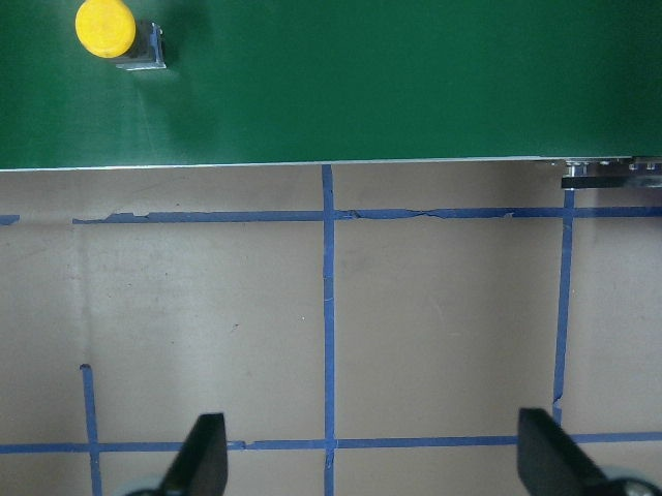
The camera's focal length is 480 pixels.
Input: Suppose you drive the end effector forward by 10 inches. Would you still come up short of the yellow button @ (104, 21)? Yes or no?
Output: no
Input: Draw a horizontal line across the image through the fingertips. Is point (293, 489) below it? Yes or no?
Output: yes
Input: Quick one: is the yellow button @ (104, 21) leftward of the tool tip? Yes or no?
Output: yes
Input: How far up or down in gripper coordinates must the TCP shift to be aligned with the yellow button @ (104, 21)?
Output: 7.6 inches up
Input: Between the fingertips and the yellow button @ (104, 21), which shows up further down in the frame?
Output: the fingertips
